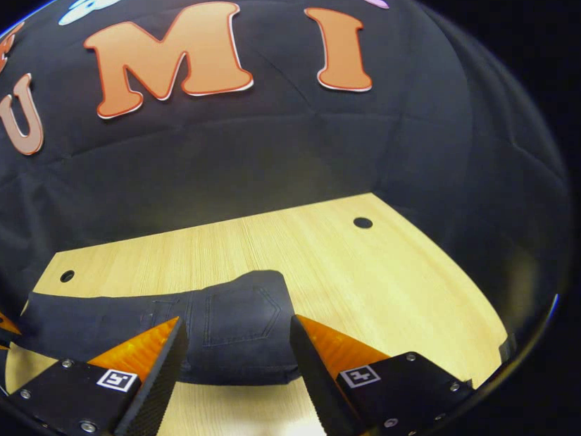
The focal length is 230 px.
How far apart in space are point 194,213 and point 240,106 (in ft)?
1.13

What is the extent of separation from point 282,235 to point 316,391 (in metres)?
0.51

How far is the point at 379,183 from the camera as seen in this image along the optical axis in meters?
0.75

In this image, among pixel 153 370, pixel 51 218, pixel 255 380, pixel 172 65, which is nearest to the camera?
pixel 153 370

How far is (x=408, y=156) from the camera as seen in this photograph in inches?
27.71

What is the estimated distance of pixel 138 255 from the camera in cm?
50.2

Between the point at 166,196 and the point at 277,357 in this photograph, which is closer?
the point at 277,357

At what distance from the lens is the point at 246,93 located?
418mm

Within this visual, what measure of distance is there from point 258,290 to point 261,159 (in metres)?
0.35

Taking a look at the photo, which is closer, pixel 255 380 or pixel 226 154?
pixel 255 380

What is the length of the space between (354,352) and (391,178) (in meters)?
0.77

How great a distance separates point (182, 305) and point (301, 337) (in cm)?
32.6

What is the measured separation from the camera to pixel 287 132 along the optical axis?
1.698ft

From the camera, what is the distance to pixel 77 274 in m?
0.41

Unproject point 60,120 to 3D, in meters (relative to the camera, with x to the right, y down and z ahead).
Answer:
(-0.508, -0.285, 0.274)

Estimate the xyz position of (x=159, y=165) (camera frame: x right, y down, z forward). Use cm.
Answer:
(-30.3, -14.7, 46.2)

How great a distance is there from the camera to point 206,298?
0.38 m

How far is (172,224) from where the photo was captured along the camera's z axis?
58.5 centimetres

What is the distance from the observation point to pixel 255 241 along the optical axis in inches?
22.03

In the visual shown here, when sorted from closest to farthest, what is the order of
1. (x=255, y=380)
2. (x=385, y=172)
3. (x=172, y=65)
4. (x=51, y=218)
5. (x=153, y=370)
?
(x=153, y=370) < (x=255, y=380) < (x=172, y=65) < (x=51, y=218) < (x=385, y=172)

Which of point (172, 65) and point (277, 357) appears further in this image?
point (172, 65)

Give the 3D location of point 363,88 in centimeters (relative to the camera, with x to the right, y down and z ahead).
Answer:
(21.7, -37.8, 48.9)

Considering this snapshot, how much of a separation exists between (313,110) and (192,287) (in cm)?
53.6
